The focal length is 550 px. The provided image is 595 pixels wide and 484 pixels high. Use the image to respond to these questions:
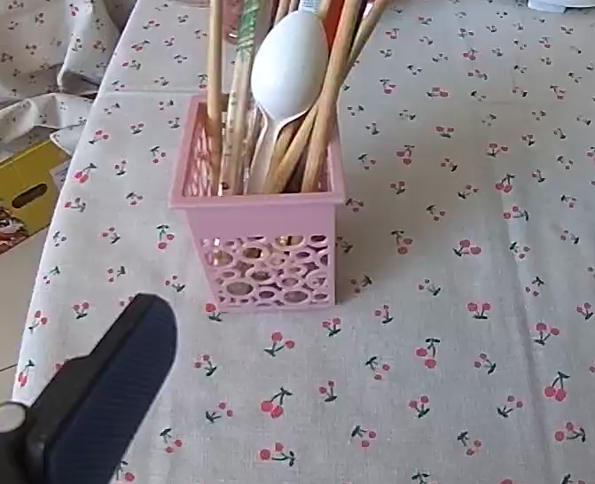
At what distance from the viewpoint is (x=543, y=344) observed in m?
0.285

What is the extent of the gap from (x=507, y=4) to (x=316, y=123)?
0.369 m

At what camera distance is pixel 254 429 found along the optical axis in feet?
0.887

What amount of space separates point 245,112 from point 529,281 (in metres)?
0.195

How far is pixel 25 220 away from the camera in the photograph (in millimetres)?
706

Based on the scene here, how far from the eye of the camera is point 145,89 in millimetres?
427

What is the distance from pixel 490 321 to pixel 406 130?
0.538ft

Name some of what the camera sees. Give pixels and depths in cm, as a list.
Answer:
- pink holder (266, 245): 26.0 cm

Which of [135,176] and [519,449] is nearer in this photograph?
[519,449]

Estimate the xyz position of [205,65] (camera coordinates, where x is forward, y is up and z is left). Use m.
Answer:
(0.444, 0.147, 0.082)

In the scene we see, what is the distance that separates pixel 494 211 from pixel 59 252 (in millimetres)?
289

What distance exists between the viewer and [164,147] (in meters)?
0.389

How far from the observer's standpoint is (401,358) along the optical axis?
0.290m

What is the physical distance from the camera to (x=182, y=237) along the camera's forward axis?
0.346 m

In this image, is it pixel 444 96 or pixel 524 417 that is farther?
pixel 444 96

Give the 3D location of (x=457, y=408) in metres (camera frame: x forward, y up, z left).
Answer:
(0.269, -0.089, -0.079)

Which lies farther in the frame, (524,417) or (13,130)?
(13,130)

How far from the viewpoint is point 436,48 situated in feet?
1.486
